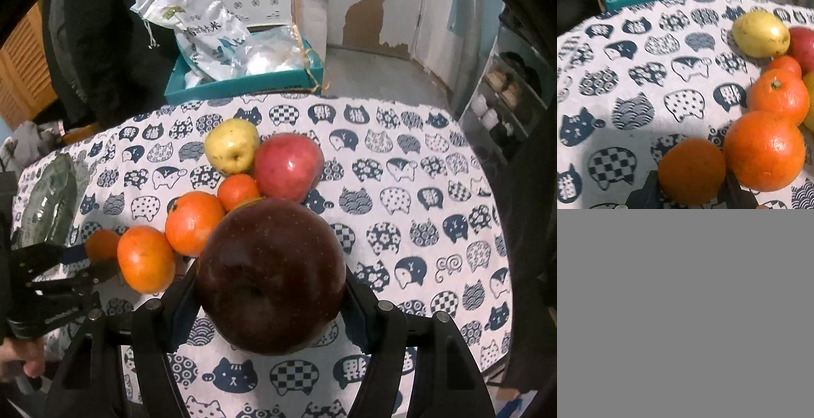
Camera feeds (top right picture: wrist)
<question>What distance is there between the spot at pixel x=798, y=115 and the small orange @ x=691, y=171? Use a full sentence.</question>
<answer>The spot at pixel x=798, y=115 and the small orange @ x=691, y=171 sit about 11 centimeters from each other.</answer>
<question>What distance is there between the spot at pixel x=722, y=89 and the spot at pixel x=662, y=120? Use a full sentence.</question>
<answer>The spot at pixel x=722, y=89 and the spot at pixel x=662, y=120 sit about 7 centimeters from each other.</answer>
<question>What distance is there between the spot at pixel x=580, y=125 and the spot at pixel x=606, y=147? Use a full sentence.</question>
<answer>The spot at pixel x=580, y=125 and the spot at pixel x=606, y=147 sit about 3 centimeters from each other.</answer>
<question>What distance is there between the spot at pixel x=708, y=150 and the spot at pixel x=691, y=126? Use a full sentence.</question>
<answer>The spot at pixel x=708, y=150 and the spot at pixel x=691, y=126 sit about 6 centimeters from each other.</answer>
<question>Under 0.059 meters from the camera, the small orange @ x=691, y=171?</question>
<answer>no</answer>
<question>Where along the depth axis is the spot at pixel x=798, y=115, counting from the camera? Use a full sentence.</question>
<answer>The camera is separated from the spot at pixel x=798, y=115 by 14 centimeters.</answer>
